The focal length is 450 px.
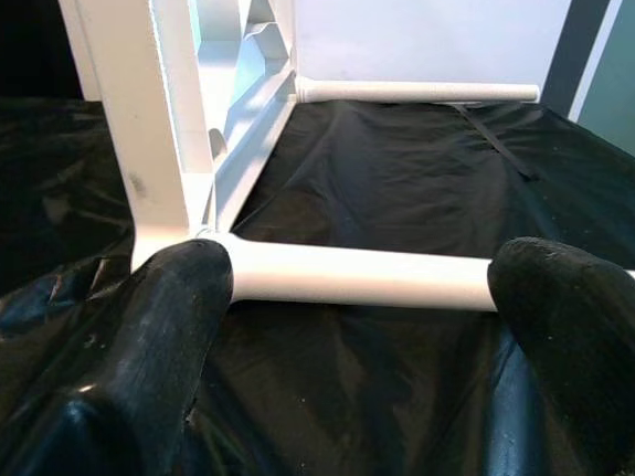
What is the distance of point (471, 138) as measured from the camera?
622mm

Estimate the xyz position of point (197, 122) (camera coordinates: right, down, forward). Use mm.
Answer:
(-76, -74, 290)

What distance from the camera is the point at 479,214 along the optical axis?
0.43 m

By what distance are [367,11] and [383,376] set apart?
65.2 centimetres

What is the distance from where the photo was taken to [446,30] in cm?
77.0

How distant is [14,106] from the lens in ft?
2.05

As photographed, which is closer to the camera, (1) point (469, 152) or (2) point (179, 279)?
(2) point (179, 279)

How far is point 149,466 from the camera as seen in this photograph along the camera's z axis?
2.51 inches

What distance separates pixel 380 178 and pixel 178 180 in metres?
0.26

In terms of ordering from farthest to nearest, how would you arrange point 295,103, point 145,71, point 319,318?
point 295,103 → point 319,318 → point 145,71

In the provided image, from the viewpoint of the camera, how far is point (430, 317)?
0.30m

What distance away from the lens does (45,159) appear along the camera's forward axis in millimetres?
492

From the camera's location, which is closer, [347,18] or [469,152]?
[469,152]

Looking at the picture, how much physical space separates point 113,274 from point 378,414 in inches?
8.37

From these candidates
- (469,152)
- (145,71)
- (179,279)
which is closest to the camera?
(179,279)

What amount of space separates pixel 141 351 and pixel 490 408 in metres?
0.23

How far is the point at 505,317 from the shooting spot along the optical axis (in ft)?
0.32

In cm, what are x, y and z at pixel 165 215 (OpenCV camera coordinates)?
(-9.7, -1.4, 29.1)

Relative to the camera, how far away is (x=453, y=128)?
650mm

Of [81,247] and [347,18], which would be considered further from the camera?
[347,18]

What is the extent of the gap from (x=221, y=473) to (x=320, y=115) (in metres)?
0.53

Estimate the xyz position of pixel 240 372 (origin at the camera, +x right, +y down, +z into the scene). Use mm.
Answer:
(-43, 76, 258)

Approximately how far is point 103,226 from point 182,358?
1.155 ft
